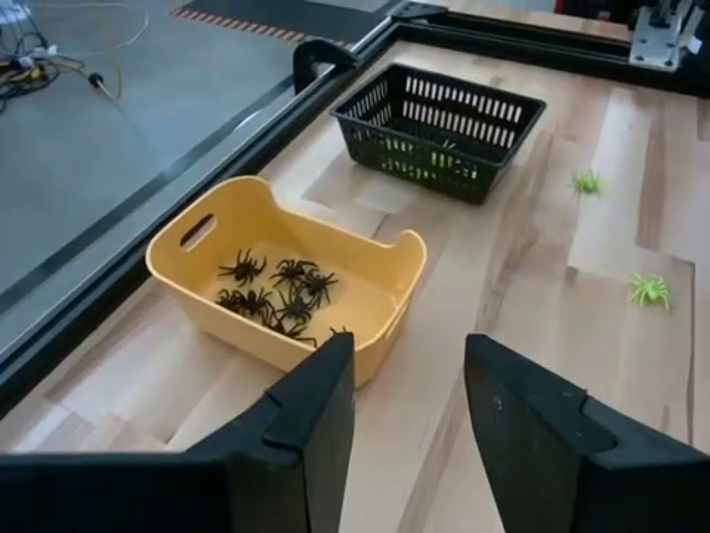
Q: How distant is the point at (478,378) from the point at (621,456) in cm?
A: 3.8 centimeters
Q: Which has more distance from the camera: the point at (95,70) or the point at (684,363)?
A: the point at (95,70)
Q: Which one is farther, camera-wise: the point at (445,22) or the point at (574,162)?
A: the point at (445,22)
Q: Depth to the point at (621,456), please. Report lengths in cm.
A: 5.6 centimeters
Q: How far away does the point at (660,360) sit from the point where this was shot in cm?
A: 29.2 centimeters
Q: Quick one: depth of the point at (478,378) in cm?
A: 9.3 centimeters
